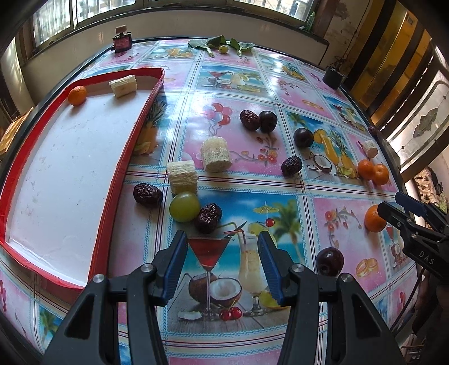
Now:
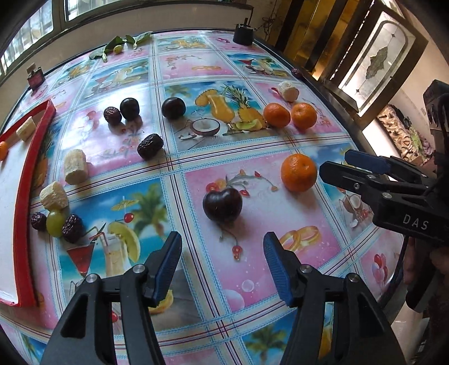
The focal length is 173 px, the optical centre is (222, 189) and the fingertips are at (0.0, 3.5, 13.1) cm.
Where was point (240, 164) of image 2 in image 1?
[343, 202]
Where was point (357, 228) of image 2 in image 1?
[395, 269]
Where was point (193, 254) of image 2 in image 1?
[314, 264]
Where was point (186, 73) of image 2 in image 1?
[299, 104]
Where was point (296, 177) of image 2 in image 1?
[373, 222]
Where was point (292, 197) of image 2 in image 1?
[367, 235]
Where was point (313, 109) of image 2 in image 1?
[387, 172]
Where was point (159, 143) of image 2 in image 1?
[300, 167]
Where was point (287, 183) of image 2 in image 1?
[367, 224]
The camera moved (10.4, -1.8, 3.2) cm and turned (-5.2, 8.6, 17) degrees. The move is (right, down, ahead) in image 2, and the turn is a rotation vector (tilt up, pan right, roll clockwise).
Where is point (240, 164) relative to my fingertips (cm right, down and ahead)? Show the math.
Same point in image 1: (343, 202)
Lens distortion: too large to triangulate
Depth by eye ≈ 16.9 cm
Right of the camera = (x − centre x) × depth ÷ focal length = (240 − 222) × 16.9 ÷ 173 = 1.8 cm
Down from the camera = (y − centre y) × depth ÷ focal length = (164 − 189) × 16.9 ÷ 173 = -2.4 cm
From the fingertips = (right, down, depth) − fingertips = (1.8, -2.4, 16.9) − (0.0, 3.5, 13.1) = (1.8, -5.9, 3.8) cm
If I closed now, would that point be between the fingertips? no
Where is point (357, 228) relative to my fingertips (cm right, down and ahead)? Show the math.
Same point in image 1: (395, 269)
Lens distortion: too large to triangulate
Depth by eye ≈ 15.2 cm
Right of the camera ≈ 15.6 cm
Down from the camera ≈ 4.5 cm
From the fingertips = (right, down, depth) − fingertips = (15.6, 4.5, 15.2) − (0.0, 3.5, 13.1) = (15.6, 1.0, 2.1) cm
If I closed now, would that point be between the fingertips? no
